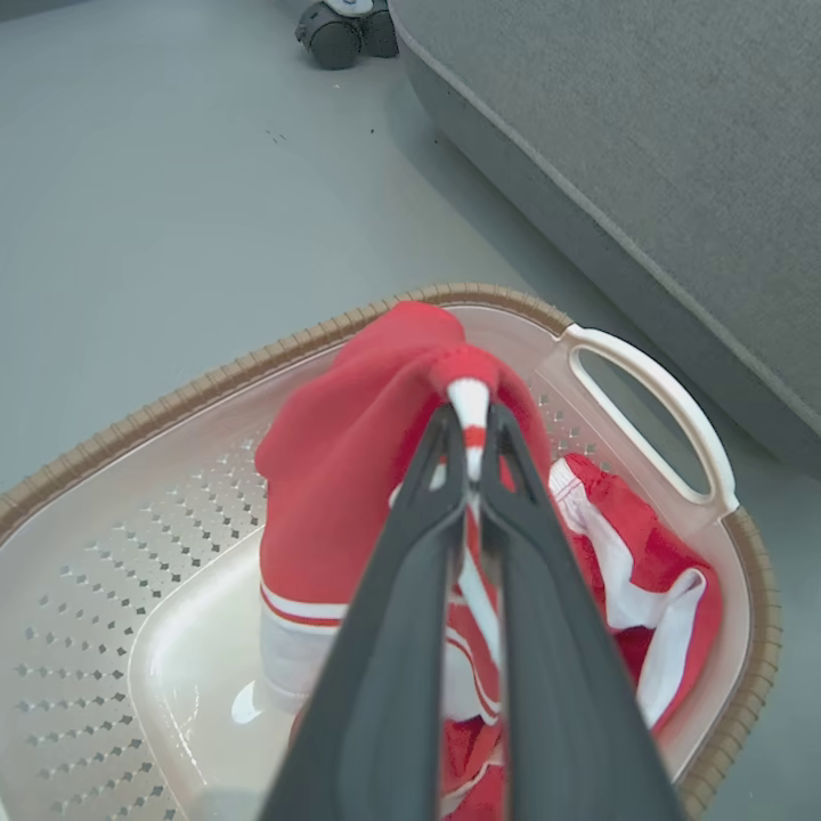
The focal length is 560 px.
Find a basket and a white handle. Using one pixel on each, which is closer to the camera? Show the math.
Basket: at (83, 699), depth: about 23.8 cm
White handle: at (579, 340), depth: about 27.6 cm
Depths: 23.8 < 27.6
Closer: basket
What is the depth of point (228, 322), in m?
0.422
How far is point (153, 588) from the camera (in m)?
0.295
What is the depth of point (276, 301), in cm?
43.8
